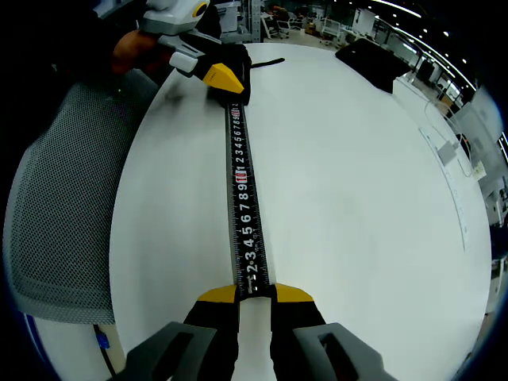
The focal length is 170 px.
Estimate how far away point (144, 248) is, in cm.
13.6
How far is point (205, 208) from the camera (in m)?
0.151
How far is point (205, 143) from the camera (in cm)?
18.0
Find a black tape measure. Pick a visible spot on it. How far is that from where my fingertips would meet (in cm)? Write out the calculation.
Where the fingertips would meet: pixel (260, 278), depth ~ 12.5 cm
Black tape measure: pixel (246, 229), depth ~ 12.4 cm
Forward = object depth - fingertip depth = 12.4 - 12.5 = -0.1 cm
Right of the fingertips ~ -1.1 cm
Down from the fingertips ~ -4.1 cm
Distance = sqrt(forward**2 + right**2 + down**2) = sqrt((-0.1)**2 + (-1.1)**2 + (-4.1)**2) = 4.2 cm
